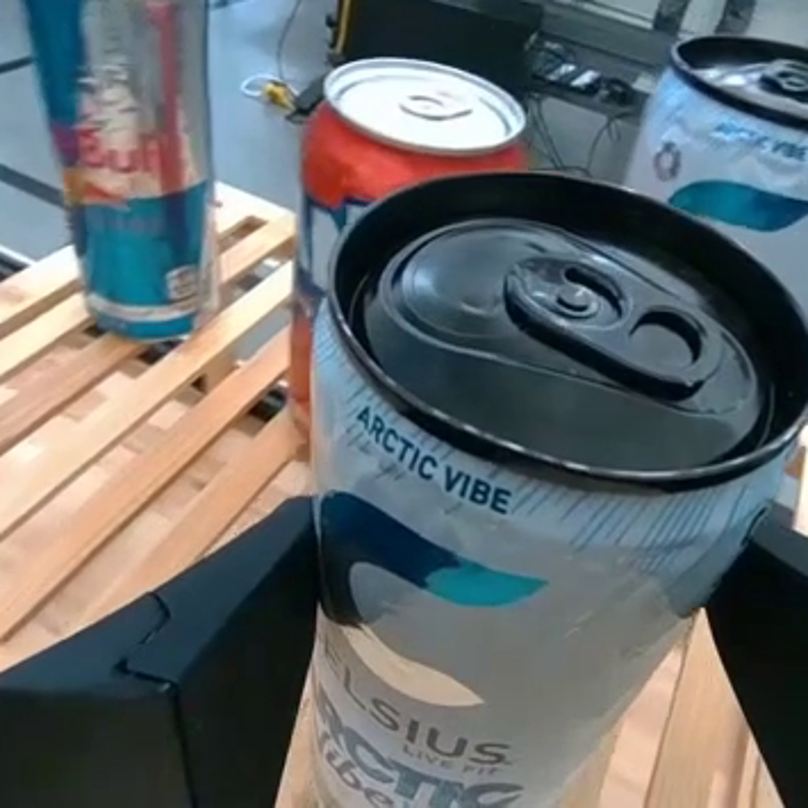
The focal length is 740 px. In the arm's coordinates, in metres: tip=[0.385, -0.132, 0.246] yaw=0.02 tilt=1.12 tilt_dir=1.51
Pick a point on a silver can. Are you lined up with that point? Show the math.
Silver can: pixel (570, 360)
Going straight down, the gripper lands at: (522, 531)
Gap right in the picture ≈ -0.003 m
Gap up in the picture ≈ -0.003 m
Picture right, in the arm's axes = (cos(yaw), sin(yaw)) = (cos(0.02), sin(0.02)) = (1.000, 0.020)
Picture up, in the arm's axes = (-sin(yaw), cos(yaw)) = (-0.020, 1.000)
Move = gap right × picture right + gap up × picture up = -0.003 × (1.000, 0.020) + (-0.003) × (-0.020, 1.000) = (-0.003, -0.003) m
New position = tip + move = (0.385, -0.132) + (-0.003, -0.003) = (0.382, -0.135) m
Distance to move = √((-0.003)² + (-0.003)²) = 0.004 m
Lined up (within 0.02 m)? 0.004 < 0.02, so yes
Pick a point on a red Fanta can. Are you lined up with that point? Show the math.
Red Fanta can: pixel (413, 124)
Going straight down, the gripper lands at: (522, 531)
Gap right in the picture ≈ -0.021 m
Gap up in the picture ≈ 0.119 m
Picture right, in the arm's axes = (cos(yaw), sin(yaw)) = (cos(0.02), sin(0.02)) = (1.000, 0.020)
Picture up, in the arm's axes = (-sin(yaw), cos(yaw)) = (-0.020, 1.000)
Move = gap right × picture right + gap up × picture up = -0.021 × (1.000, 0.020) + 0.119 × (-0.020, 1.000) = (-0.023, 0.119) m
New position = tip + move = (0.385, -0.132) + (-0.023, 0.119) = (0.362, -0.013) m
Distance to move = √((-0.023)² + 0.119²) = 0.121 m
Lined up (within 0.02 m)? 0.121 ≥ 0.02, so no
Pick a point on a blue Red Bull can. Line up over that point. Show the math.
Blue Red Bull can: pixel (119, 37)
Going straight down, the gripper lands at: (522, 531)
Gap right in the picture ≈ -0.109 m
Gap up in the picture ≈ 0.167 m
Picture right, in the arm's axes = (cos(yaw), sin(yaw)) = (cos(0.02), sin(0.02)) = (1.000, 0.020)
Picture up, in the arm's axes = (-sin(yaw), cos(yaw)) = (-0.020, 1.000)
Move = gap right × picture right + gap up × picture up = -0.109 × (1.000, 0.020) + 0.167 × (-0.020, 1.000) = (-0.112, 0.165) m
New position = tip + move = (0.385, -0.132) + (-0.112, 0.165) = (0.273, 0.033) m
Distance to move = √((-0.112)² + 0.165²) = 0.199 m
Lined up already (within 0.02 m)? 0.199 ≥ 0.02, so no
